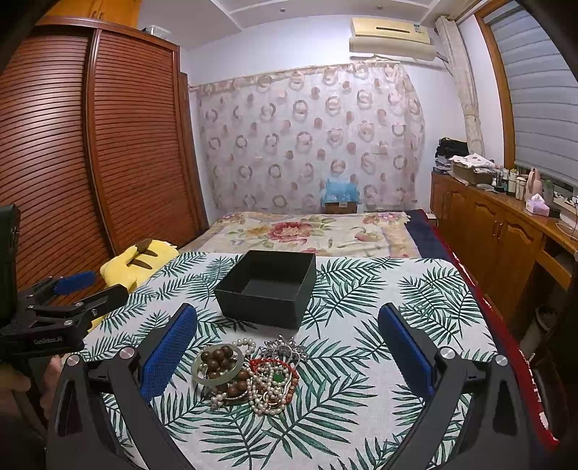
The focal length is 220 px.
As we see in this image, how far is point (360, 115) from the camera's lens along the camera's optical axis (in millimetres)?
1788

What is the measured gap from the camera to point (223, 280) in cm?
33.8

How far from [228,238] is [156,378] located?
1.27 meters

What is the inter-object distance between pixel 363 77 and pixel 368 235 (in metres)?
1.63

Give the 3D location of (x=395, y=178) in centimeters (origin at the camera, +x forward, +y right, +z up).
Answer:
(194.3, 106.2, 64.9)

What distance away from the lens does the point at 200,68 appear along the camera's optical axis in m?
1.78

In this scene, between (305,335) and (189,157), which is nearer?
(305,335)

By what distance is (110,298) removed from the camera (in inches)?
5.06

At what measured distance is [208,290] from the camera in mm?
408

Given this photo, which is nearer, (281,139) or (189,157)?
(189,157)

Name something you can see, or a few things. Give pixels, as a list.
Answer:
- stiff bangle (216, 365)

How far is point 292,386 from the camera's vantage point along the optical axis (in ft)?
0.70

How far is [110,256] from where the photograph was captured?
0.79 metres

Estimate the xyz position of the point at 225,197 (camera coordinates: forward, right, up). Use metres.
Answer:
(2.395, -0.697, 0.516)

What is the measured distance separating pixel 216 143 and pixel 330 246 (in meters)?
1.77

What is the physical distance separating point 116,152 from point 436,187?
98.17 inches

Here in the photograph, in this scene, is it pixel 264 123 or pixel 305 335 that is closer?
pixel 305 335

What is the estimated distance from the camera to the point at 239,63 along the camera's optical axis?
5.682 ft
